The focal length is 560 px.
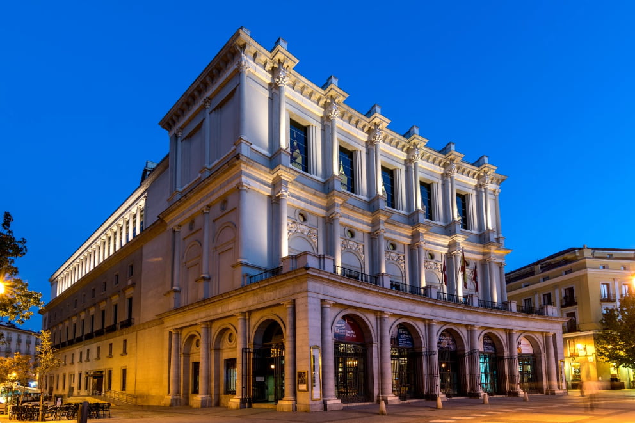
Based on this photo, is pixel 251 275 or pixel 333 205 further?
pixel 333 205

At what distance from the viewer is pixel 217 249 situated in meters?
34.1

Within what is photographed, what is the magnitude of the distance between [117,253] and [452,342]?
30.6 meters

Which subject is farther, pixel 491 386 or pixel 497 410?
pixel 491 386

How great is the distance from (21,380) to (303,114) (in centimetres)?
3032

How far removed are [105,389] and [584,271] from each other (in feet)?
160

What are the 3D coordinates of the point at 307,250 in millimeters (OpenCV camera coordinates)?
(-637, 2509, 35781)

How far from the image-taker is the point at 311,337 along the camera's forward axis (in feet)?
84.9

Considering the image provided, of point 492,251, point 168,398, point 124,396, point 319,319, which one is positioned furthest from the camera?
point 492,251

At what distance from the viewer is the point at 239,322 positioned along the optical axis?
96.8 ft

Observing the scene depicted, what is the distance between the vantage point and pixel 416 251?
4366 cm

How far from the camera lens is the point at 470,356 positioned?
37938 millimetres

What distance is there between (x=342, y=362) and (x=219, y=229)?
1113 cm

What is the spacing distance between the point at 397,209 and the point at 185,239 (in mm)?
16734

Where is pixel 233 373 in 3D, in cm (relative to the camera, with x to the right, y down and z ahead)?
(-466, 903, 3106)

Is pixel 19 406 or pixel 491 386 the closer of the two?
pixel 19 406

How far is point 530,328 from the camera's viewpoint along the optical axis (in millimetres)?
42812

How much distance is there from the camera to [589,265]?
59.4 metres

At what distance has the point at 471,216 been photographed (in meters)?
51.0

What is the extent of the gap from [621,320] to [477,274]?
15.8 metres

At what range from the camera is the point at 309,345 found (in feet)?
84.2

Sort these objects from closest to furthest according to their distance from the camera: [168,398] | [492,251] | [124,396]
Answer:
[168,398] < [124,396] < [492,251]

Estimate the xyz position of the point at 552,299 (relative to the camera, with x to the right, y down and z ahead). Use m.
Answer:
(27.01, 10.17, 64.12)
